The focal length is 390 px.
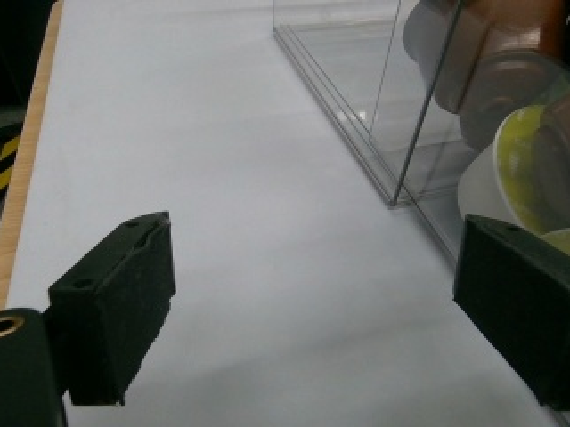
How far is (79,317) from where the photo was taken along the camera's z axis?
6.4cm

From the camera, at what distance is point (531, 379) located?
0.08 m

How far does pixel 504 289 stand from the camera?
89mm

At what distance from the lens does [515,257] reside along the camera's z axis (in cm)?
8.6

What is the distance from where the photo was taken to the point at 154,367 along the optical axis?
0.543ft

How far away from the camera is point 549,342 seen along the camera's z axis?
76 millimetres

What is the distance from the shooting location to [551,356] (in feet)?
0.25

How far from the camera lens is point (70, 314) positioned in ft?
0.21

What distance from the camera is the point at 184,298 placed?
0.19m
